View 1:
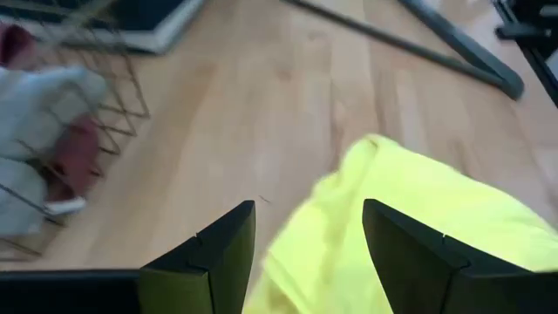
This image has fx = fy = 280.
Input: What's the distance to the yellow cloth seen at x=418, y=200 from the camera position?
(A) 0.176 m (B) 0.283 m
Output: A
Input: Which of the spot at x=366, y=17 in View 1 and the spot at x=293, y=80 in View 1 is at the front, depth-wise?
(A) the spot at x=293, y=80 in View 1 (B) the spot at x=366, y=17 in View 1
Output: A
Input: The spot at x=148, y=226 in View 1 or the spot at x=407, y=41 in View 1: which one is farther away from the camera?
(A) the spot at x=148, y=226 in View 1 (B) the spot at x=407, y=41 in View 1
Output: B
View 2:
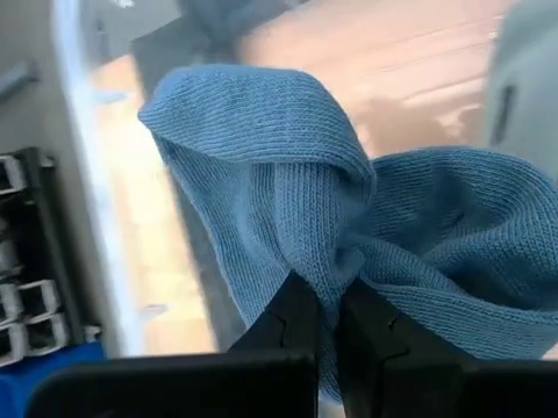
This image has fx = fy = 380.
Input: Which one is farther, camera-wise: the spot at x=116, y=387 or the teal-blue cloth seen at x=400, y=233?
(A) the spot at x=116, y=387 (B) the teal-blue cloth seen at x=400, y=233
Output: B
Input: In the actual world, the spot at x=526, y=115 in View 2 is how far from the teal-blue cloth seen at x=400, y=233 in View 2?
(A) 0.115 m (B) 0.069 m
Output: A
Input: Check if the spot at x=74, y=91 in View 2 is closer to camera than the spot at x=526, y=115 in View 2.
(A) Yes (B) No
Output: B
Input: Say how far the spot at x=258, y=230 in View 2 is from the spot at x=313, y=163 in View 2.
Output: 0.026 m
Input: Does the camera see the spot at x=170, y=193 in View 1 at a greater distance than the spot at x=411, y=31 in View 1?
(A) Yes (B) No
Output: B
